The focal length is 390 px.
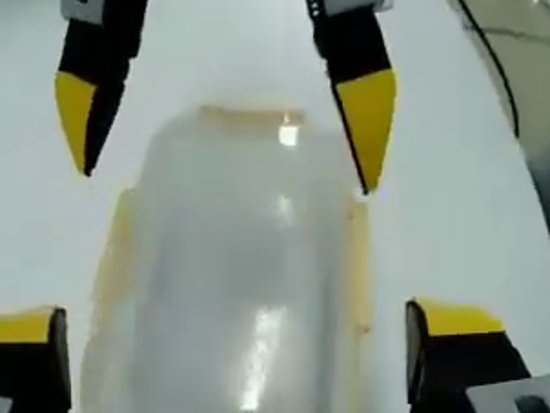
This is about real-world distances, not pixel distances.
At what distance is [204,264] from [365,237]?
0.105 m

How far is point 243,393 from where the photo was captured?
197 mm

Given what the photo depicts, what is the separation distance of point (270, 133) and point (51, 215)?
7.06 inches

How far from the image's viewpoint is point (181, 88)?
0.327 m

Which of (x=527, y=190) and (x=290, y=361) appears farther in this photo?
(x=527, y=190)

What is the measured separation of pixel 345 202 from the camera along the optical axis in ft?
0.875

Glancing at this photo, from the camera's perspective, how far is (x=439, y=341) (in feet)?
0.297

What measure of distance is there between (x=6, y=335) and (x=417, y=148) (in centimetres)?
29.5

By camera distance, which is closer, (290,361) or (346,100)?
(346,100)

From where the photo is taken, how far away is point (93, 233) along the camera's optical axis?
24.4 cm

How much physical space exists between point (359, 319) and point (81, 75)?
0.197 metres

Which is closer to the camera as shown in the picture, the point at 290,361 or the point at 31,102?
the point at 290,361

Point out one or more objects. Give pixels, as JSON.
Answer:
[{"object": "clear plastic food container", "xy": [223, 284]}]

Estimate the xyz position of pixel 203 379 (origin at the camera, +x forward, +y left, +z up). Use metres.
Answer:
(0.200, 0.037, -0.099)

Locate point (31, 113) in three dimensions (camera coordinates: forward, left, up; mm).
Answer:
(304, 228, 79)

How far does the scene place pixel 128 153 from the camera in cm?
28.3

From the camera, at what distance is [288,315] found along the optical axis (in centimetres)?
22.3

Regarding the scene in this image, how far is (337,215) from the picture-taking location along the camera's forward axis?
261mm
